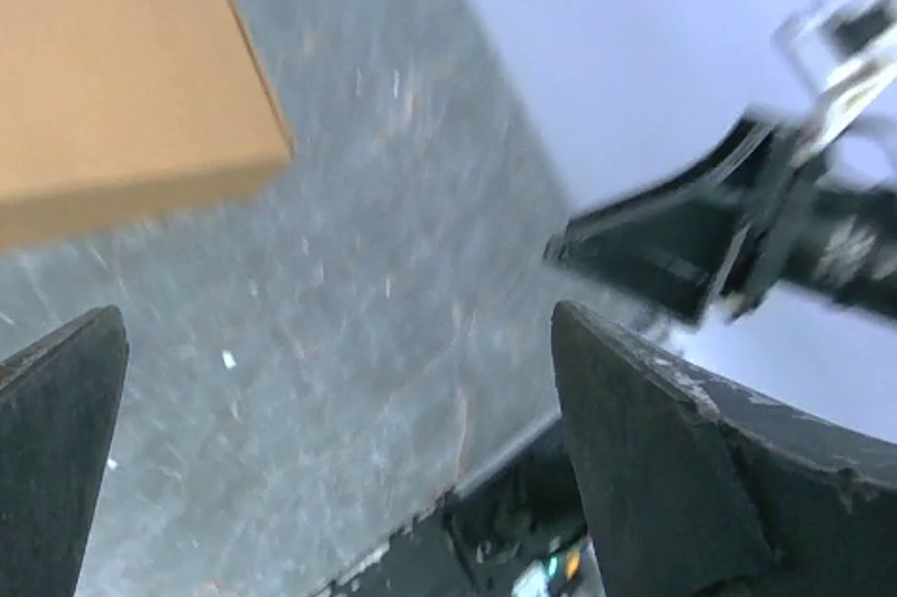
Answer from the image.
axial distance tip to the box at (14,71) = 8.9 in
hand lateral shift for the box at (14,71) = left by 6.5 in
